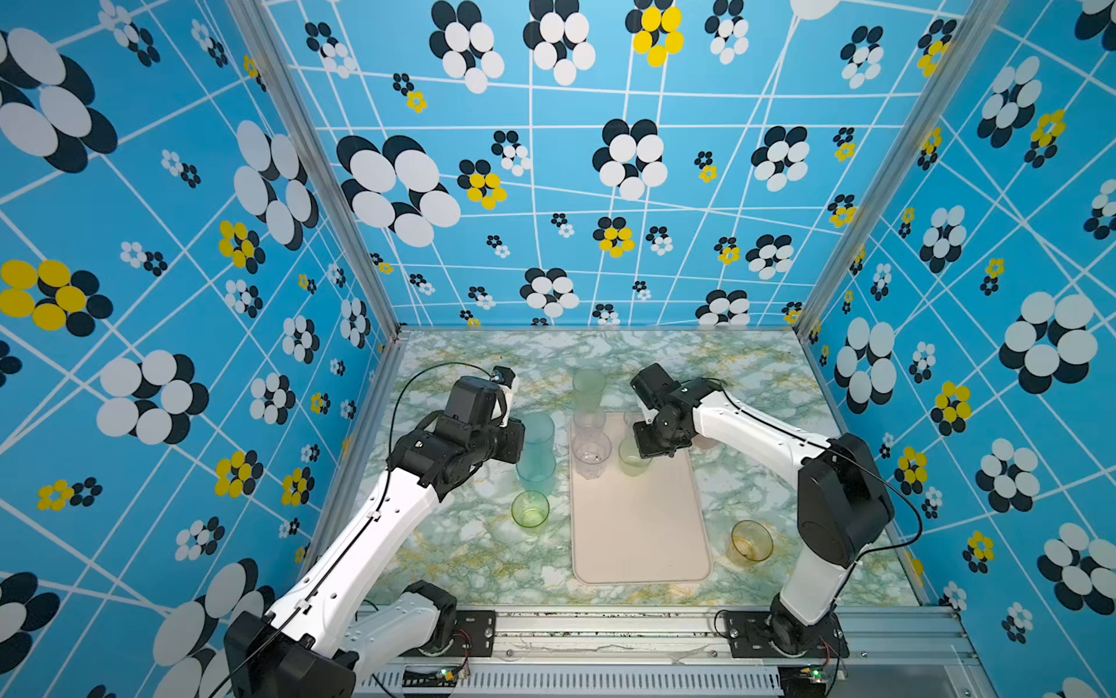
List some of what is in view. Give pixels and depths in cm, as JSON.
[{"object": "clear smooth glass", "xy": [591, 449], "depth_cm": 95.7}]
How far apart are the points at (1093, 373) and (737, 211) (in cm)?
64.5
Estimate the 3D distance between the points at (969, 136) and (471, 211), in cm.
95.8
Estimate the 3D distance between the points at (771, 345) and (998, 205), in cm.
55.2
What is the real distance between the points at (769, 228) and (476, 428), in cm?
84.7
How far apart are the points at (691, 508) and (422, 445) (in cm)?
62.2
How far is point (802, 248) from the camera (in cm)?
107.3
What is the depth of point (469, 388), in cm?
56.4
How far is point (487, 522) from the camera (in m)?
0.882
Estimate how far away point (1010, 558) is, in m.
0.674
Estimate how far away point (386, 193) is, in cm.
96.0
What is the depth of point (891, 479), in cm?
92.7
